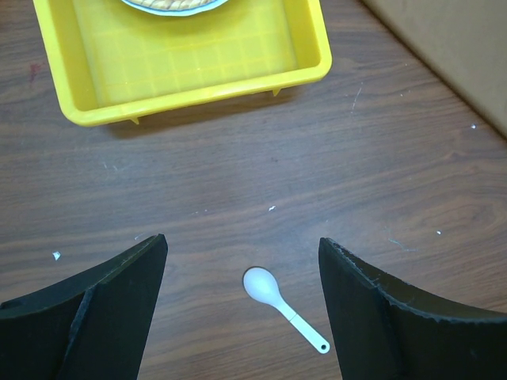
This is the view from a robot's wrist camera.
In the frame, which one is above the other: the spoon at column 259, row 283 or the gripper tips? The gripper tips
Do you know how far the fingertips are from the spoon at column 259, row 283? 0.210 m
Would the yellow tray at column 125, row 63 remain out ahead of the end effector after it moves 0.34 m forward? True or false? False
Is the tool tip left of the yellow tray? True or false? False
